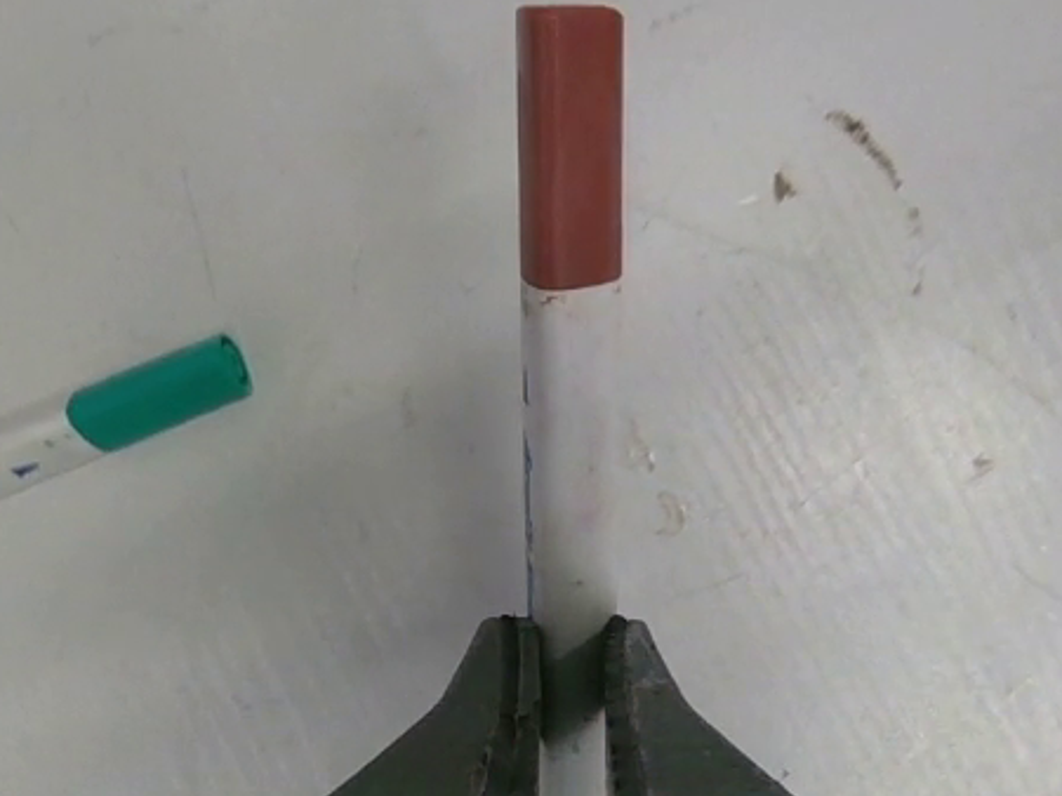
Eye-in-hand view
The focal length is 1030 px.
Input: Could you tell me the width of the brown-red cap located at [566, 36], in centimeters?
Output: 1.1 cm.
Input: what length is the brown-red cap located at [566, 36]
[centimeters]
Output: 2.9 cm.
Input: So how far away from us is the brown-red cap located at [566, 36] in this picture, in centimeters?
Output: 10.7 cm.
